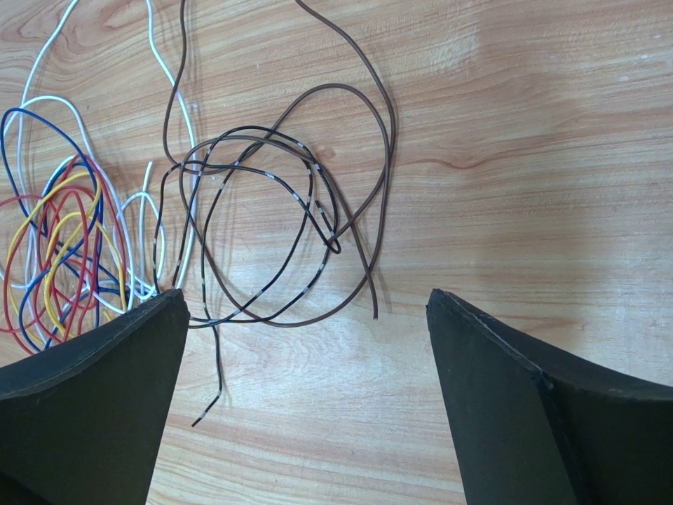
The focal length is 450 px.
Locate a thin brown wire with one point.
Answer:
(370, 115)

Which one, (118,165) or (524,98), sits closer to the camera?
(524,98)

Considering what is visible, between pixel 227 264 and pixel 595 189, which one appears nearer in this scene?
pixel 595 189

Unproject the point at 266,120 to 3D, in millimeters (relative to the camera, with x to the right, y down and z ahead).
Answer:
(-34, -63, 215)

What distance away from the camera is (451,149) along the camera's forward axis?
0.182m

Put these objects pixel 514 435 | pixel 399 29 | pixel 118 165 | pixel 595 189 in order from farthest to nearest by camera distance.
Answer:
pixel 118 165 → pixel 399 29 → pixel 595 189 → pixel 514 435

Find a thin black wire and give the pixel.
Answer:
[285, 146]

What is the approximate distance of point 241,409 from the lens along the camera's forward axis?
22.7 cm

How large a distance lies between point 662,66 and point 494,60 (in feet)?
0.174

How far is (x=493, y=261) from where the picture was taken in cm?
17.7

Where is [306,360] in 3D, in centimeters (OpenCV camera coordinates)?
(-1.4, 5.0, 21.1)

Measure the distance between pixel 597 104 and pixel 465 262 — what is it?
0.234 ft

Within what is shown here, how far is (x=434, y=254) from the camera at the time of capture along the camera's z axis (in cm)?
18.6

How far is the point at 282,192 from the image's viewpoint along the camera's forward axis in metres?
0.213

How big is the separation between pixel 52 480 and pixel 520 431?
0.269ft

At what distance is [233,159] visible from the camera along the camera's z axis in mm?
223

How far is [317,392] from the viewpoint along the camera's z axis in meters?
0.209

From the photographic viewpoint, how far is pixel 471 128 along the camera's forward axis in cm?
17.9

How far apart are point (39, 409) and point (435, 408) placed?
0.506ft
